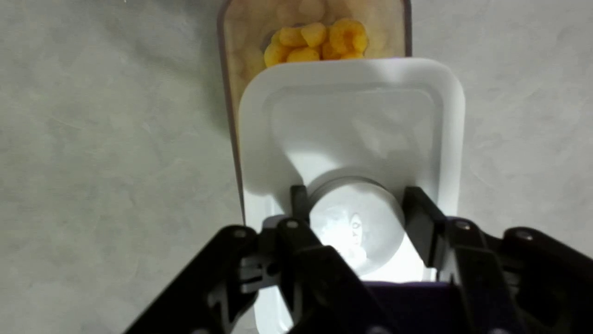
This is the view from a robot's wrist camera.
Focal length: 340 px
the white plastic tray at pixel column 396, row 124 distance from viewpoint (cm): 17
